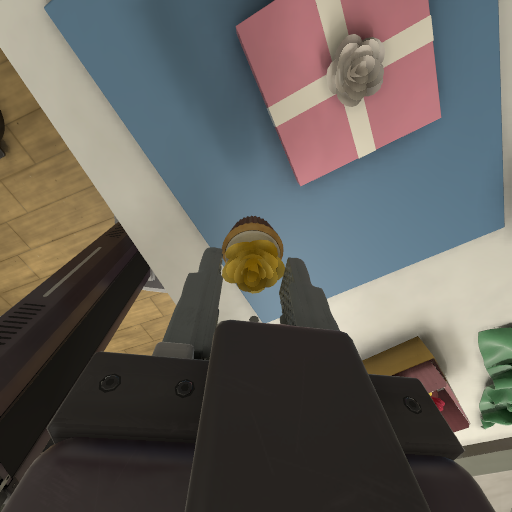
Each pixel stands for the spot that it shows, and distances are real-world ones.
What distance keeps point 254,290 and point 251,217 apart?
0.186 feet

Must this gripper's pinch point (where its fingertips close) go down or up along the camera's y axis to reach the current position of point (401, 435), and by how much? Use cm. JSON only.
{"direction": "down", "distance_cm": 3.4}

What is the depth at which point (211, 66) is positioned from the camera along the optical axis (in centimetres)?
21.3

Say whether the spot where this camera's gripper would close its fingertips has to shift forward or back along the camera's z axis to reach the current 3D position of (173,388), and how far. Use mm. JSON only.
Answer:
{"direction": "back", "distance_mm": 96}

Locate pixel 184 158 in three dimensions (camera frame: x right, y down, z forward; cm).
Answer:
(-7.1, -9.7, 24.8)

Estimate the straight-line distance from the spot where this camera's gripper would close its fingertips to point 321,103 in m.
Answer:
0.158

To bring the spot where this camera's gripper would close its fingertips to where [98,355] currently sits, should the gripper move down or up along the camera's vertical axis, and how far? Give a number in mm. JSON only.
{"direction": "down", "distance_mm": 17}

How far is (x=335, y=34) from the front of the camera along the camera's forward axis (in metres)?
0.187

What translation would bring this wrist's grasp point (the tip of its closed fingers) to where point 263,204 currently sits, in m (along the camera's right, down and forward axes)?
(0.011, -0.066, 0.115)

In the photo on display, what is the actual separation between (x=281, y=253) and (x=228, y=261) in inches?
1.48

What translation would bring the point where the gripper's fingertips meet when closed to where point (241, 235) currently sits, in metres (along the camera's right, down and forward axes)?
(-0.007, -0.023, 0.000)

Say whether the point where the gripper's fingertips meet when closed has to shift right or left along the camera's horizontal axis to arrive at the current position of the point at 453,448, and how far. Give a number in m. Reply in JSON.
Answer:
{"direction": "right", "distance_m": 0.050}

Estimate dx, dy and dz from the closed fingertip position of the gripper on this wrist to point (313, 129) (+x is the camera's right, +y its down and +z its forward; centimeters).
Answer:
(5.3, -12.1, 6.1)

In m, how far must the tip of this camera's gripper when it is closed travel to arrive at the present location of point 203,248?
0.162

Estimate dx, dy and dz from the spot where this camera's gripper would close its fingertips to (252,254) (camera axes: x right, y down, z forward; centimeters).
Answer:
(0.0, -1.1, -0.3)

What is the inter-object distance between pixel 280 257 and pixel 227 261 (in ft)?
0.124

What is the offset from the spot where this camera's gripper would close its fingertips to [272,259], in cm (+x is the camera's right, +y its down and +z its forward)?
(1.2, -0.8, -0.5)

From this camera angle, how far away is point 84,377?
0.060m

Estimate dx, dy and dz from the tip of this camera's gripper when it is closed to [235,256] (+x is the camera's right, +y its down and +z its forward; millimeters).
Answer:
(-11, -9, 2)

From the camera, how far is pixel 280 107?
0.209m
